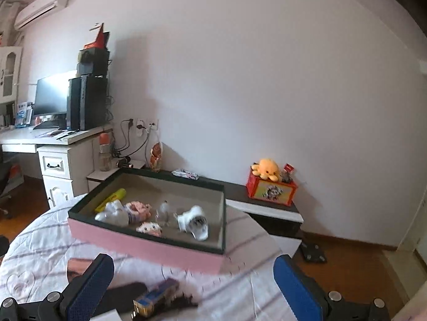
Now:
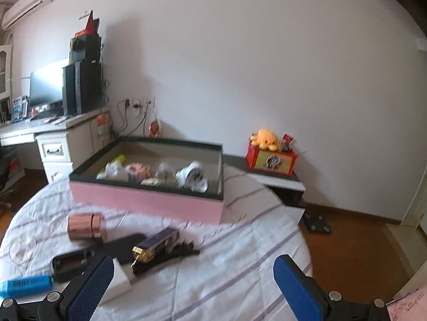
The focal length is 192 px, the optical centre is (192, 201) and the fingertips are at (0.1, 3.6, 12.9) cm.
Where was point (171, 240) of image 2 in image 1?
[170, 292]
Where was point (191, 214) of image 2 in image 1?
[190, 264]
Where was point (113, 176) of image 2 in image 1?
[113, 216]
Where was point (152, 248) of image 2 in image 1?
[152, 304]
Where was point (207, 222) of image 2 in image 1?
[207, 272]
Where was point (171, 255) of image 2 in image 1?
[170, 307]
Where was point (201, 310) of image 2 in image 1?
out of view
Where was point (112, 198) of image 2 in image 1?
[111, 241]
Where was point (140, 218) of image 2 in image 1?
[140, 263]
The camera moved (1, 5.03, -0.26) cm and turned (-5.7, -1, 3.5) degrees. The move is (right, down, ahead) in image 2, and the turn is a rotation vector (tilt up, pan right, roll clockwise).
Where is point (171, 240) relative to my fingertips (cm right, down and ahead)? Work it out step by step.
Same point in image 1: (170, 292)
Lens distortion: too large to triangulate
Estimated depth ≈ 25.9 cm
Right of the camera = (x - centre x) × depth / focal length = (171 - 192) × 25.9 / 192 = -2.8 cm
Down from the camera = (y - centre y) × depth / focal length = (240 - 201) × 25.9 / 192 = 5.3 cm
From the fingertips = (right, down, depth) - fingertips = (-2.8, 5.3, 25.9) - (0.1, 3.6, 12.9) = (-2.9, 1.7, 13.0) cm
Between the fingers? no
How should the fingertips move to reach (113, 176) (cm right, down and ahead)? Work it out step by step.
Same point in image 1: (113, 216)
Lens distortion: too large to triangulate
Estimated depth ≈ 32.9 cm
Right of the camera ≈ -14.5 cm
Down from the camera ≈ -4.7 cm
From the fingertips = (right, down, depth) - fingertips = (-14.5, -4.7, 32.9) - (0.1, 3.6, 12.9) = (-14.6, -8.3, 20.0) cm
Between the fingers? no
